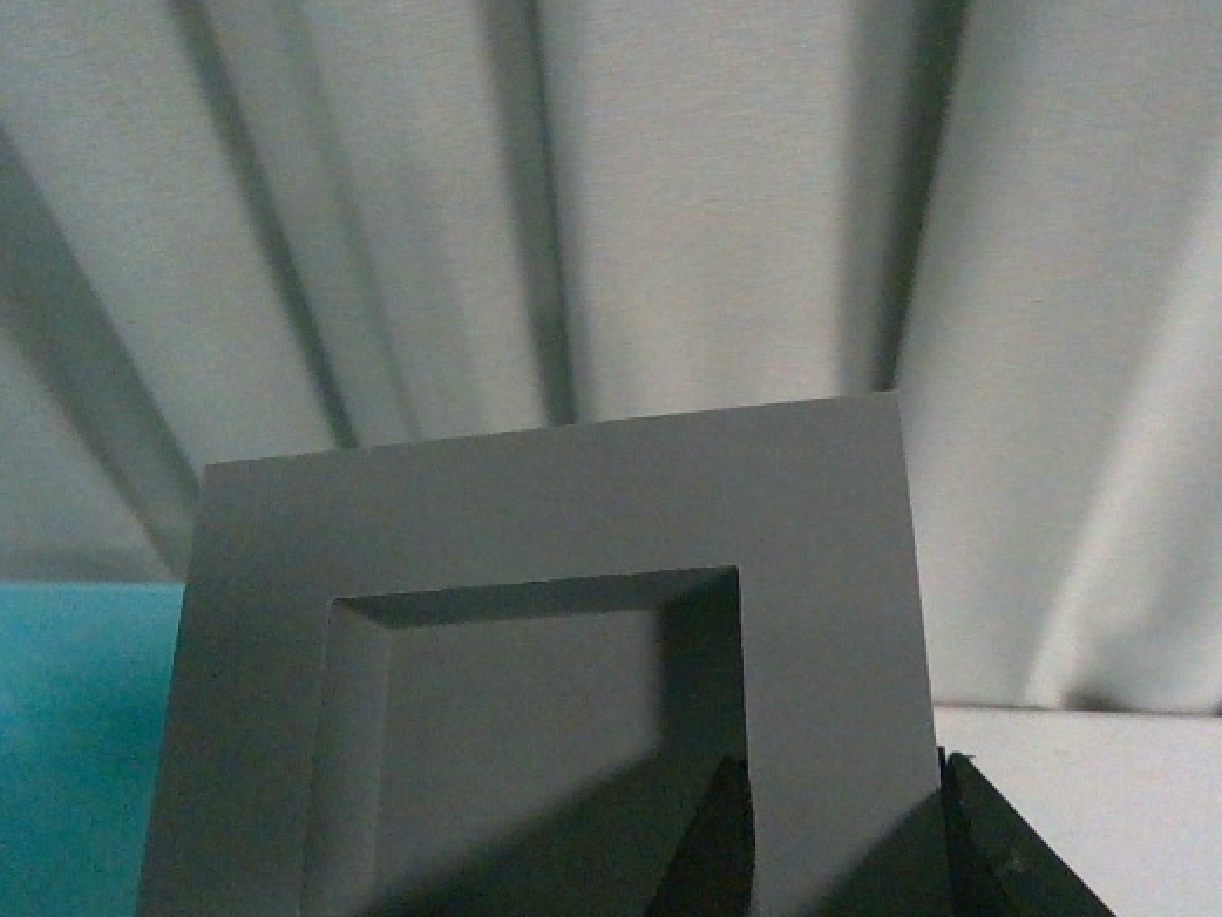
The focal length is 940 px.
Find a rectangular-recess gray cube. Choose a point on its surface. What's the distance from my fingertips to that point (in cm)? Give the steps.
Where the fingertips would meet: at (801, 779), depth ≈ 10.0 cm
Rectangular-recess gray cube: at (474, 664), depth ≈ 11.7 cm
Forward = object depth - fingertip depth = 11.7 - 10.0 = 1.7 cm
Right of the fingertips ≈ -4.0 cm
Down from the fingertips ≈ -1.1 cm
Total distance = √(forward² + right² + down²) = √(1.7² + (-4.0)² + (-1.1)²) = 4.5 cm
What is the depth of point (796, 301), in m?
0.304
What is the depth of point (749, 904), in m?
0.086
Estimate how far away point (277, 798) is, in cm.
10.4
